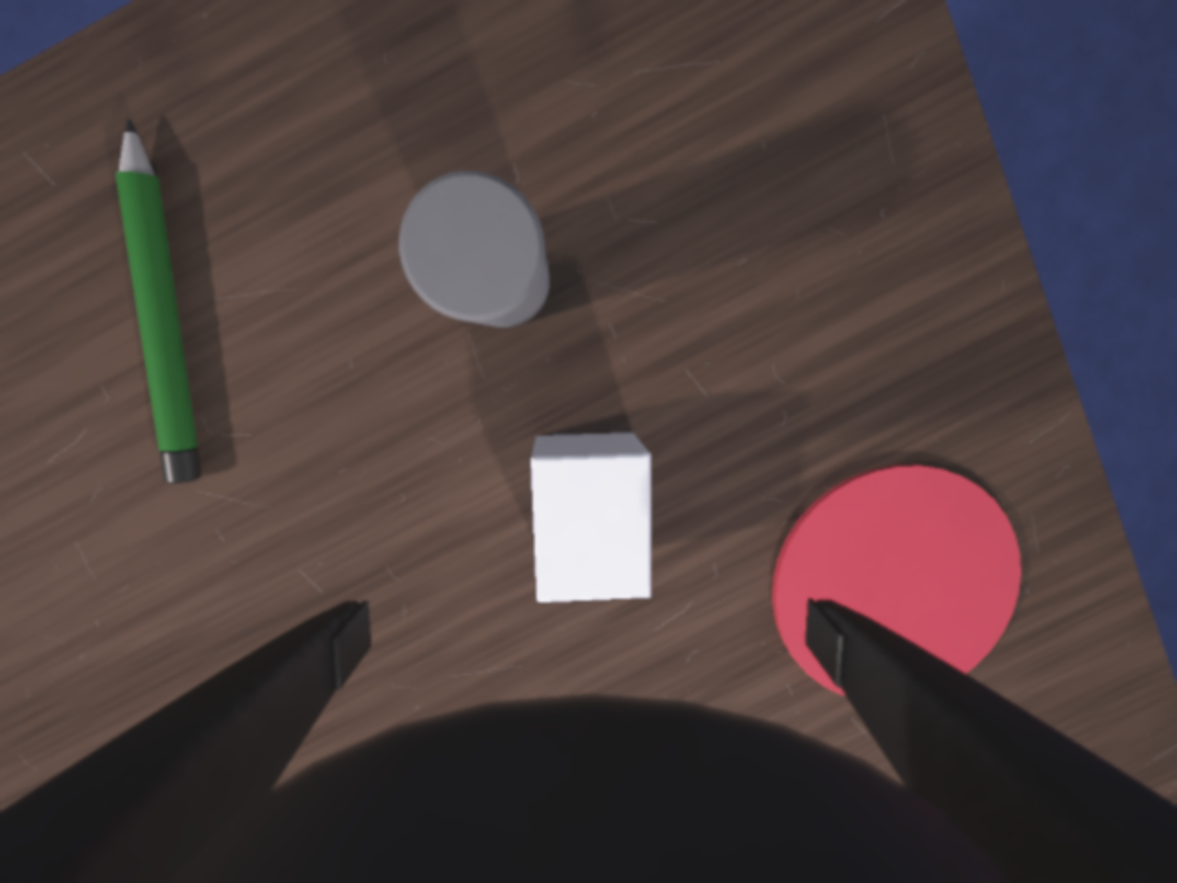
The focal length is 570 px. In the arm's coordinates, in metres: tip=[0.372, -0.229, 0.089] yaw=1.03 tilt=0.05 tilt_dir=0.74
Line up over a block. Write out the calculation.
Block: at (591, 517)
Where the gripper would land: (579, 546)
Gap right in the picture ≈ 0.004 m
Gap up in the picture ≈ 0.009 m
Picture right, in the arm's axes = (cos(yaw), sin(yaw)) = (cos(1.03), sin(1.03)) = (0.515, 0.857)
Picture up, in the arm's axes = (-sin(yaw), cos(yaw)) = (-0.857, 0.515)
Move = gap right · picture right + gap up · picture up = 0.004 · (0.515, 0.857) + 0.009 · (-0.857, 0.515) = (-0.006, 0.008) m
Target = tip + move = (0.372, -0.229) + (-0.006, 0.008) = (0.366, -0.221) m
Distance to move = √((-0.006)² + 0.008²) = 0.010 m
Already lined up (within 0.02 m)? 0.010 < 0.02, so yes
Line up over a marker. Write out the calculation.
Marker: at (157, 311)
Where the gripper would land: (579, 546)
Gap right in the picture ≈ -0.139 m
Gap up in the picture ≈ 0.074 m
Picture right, in the arm's axes = (cos(yaw), sin(yaw)) = (cos(1.03), sin(1.03)) = (0.515, 0.857)
Picture up, in the arm's axes = (-sin(yaw), cos(yaw)) = (-0.857, 0.515)
Move = gap right · picture right + gap up · picture up = -0.139 · (0.515, 0.857) + 0.074 · (-0.857, 0.515) = (-0.135, -0.081) m
Target = tip + move = (0.372, -0.229) + (-0.135, -0.081) = (0.237, -0.310) m
Distance to move = √((-0.135)² + (-0.081)²) = 0.157 m
Already lined up (within 0.02 m)? 0.157 ≥ 0.02, so no
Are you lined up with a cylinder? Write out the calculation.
Cylinder: at (475, 249)
Where the gripper would land: (579, 546)
Gap right in the picture ≈ -0.024 m
Gap up in the picture ≈ 0.085 m
Picture right, in the arm's axes = (cos(yaw), sin(yaw)) = (cos(1.03), sin(1.03)) = (0.515, 0.857)
Picture up, in the arm's axes = (-sin(yaw), cos(yaw)) = (-0.857, 0.515)
Move = gap right · picture right + gap up · picture up = -0.024 · (0.515, 0.857) + 0.085 · (-0.857, 0.515) = (-0.085, 0.023) m
Target = tip + move = (0.372, -0.229) + (-0.085, 0.023) = (0.287, -0.206) m
Distance to move = √((-0.085)² + 0.023²) = 0.088 m
Lined up (within 0.02 m)? 0.088 ≥ 0.02, so no
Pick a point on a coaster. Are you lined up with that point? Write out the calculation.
Coaster: at (903, 563)
Where the gripper would land: (579, 546)
Gap right in the picture ≈ 0.132 m
Gap up in the picture ≈ -0.025 m
Picture right, in the arm's axes = (cos(yaw), sin(yaw)) = (cos(1.03), sin(1.03)) = (0.515, 0.857)
Picture up, in the arm's axes = (-sin(yaw), cos(yaw)) = (-0.857, 0.515)
Move = gap right · picture right + gap up · picture up = 0.132 · (0.515, 0.857) + (-0.025) · (-0.857, 0.515) = (0.089, 0.100) m
Target = tip + move = (0.372, -0.229) + (0.089, 0.100) = (0.461, -0.129) m
Distance to move = √(0.089² + 0.100²) = 0.134 m
Lined up (within 0.02 m)? 0.134 ≥ 0.02, so no
